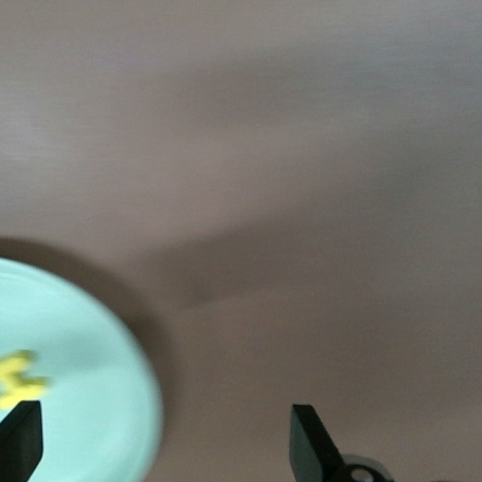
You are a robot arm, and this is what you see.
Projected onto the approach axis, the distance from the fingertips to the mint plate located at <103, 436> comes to 102 mm.
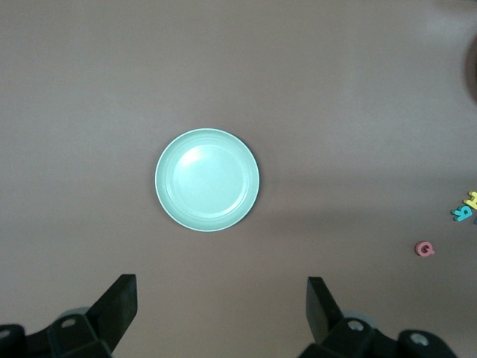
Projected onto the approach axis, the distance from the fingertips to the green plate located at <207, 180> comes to 415 mm.
